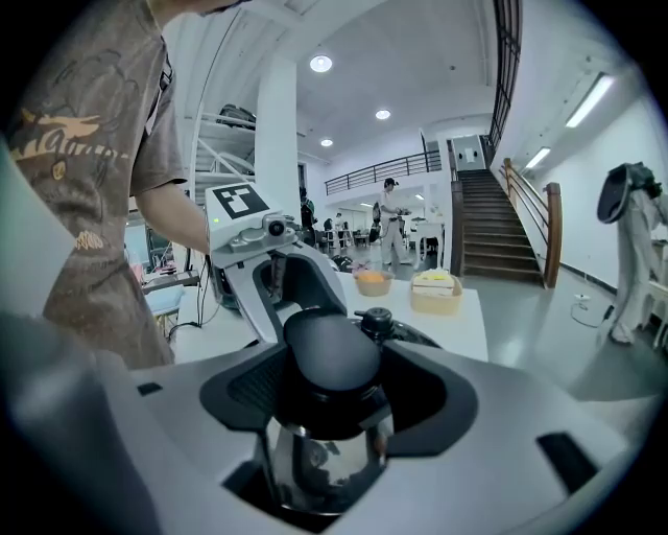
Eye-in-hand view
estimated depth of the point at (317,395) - 6.7 cm
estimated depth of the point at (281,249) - 17.8 cm
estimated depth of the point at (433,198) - 491.9 cm
